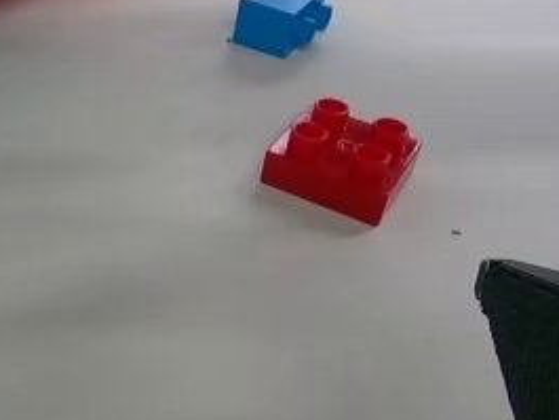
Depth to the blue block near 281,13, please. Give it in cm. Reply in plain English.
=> The camera sees the blue block near 281,13 at a depth of 27.3 cm.
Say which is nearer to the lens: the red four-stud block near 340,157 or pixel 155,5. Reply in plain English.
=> Measured from the camera, the closer of the red four-stud block near 340,157 and pixel 155,5 is the red four-stud block near 340,157.
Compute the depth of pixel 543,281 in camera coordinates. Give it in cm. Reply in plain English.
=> From where the picture was taken, pixel 543,281 is about 9.5 cm away.
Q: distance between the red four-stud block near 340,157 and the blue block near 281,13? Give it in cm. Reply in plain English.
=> distance from the red four-stud block near 340,157 to the blue block near 281,13 is roughly 7.9 cm
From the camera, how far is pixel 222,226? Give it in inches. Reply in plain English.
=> From the viewpoint of this photo, pixel 222,226 is 7.8 in away.
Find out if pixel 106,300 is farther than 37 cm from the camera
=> No
